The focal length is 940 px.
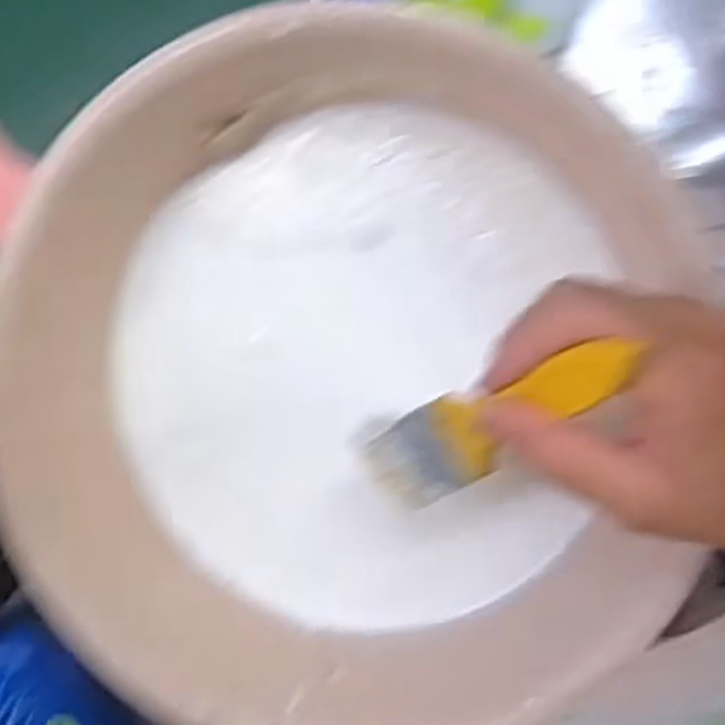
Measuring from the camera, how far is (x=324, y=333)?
0.469 m

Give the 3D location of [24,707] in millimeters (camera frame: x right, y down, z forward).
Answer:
(-167, 167, 482)

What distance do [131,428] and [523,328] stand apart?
0.222 meters

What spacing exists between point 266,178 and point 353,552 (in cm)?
19.2

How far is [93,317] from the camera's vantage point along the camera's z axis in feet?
1.441

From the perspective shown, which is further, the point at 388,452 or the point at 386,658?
the point at 386,658

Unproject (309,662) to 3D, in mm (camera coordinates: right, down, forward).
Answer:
(-24, 135, 447)

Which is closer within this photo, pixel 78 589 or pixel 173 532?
pixel 78 589

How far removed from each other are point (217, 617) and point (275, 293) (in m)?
0.155

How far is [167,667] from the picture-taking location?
41.8 cm

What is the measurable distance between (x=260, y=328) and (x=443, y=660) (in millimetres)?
177

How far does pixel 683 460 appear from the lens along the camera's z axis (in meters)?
0.301

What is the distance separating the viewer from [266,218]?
1.493 feet

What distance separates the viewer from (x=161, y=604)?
442 millimetres

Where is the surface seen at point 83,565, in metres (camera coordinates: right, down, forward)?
(-0.123, 0.088, 0.425)

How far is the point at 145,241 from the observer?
1.475 feet

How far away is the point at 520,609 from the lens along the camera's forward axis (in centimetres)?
45.1

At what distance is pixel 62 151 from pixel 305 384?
0.537ft

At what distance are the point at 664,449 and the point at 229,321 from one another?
0.772 feet

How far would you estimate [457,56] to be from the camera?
1.255 feet
